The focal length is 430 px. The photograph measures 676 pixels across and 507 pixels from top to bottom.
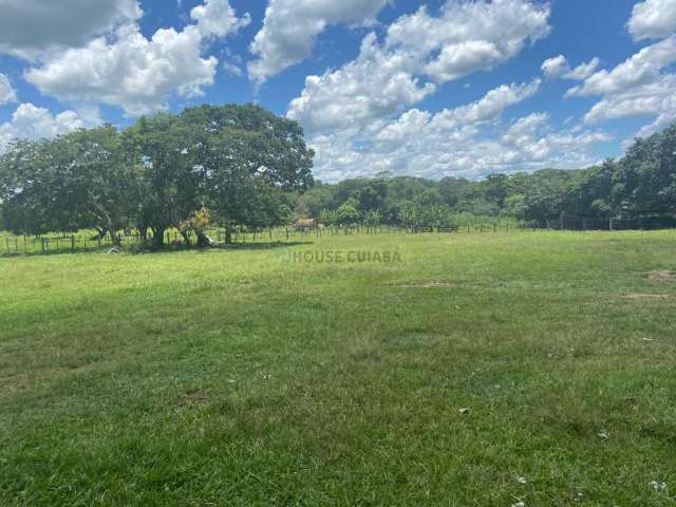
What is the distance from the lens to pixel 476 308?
29.1 ft

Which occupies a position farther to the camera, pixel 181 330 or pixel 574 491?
pixel 181 330

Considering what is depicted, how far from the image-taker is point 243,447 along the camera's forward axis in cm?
377

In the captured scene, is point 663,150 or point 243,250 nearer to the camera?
point 243,250

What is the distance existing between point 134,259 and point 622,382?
22.9m

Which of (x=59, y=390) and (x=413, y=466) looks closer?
(x=413, y=466)

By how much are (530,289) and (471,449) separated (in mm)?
8123

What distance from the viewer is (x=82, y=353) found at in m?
6.53

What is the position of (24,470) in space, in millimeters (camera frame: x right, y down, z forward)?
(-2476, 1716, 3434)

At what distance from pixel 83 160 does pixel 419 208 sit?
45.3 meters

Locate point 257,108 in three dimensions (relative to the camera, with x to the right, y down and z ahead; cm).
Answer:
(-736, -1323, 3956)

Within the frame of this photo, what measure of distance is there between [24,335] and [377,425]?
693 centimetres

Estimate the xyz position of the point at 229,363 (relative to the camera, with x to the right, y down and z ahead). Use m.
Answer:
(-1.47, 1.50, 5.91)

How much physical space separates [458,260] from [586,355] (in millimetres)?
11987

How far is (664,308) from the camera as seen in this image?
8367mm

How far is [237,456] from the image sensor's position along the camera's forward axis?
3623 millimetres

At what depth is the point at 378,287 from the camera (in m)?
11.8

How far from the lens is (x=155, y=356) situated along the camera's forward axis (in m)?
6.29

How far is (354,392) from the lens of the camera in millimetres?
4809

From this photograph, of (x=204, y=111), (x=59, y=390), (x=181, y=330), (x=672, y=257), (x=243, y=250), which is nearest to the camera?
(x=59, y=390)

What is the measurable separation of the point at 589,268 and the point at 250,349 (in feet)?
40.2

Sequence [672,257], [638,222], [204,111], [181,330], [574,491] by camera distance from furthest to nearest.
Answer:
[638,222] → [204,111] → [672,257] → [181,330] → [574,491]

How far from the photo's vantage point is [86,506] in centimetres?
305
